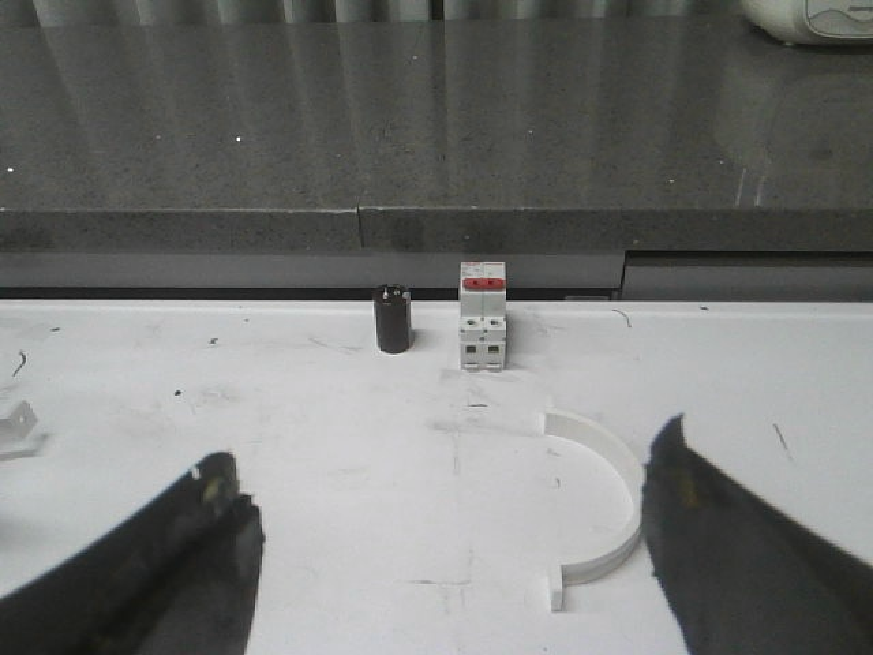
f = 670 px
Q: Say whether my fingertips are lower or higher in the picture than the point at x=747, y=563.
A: higher
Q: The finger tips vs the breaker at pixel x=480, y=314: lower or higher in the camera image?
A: lower
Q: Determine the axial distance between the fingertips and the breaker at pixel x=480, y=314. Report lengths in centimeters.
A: 38.4 centimeters
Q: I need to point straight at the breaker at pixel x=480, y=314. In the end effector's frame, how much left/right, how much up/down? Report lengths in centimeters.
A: 3.1 centimeters right and 11.2 centimeters down
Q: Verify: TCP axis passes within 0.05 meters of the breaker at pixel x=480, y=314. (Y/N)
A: N
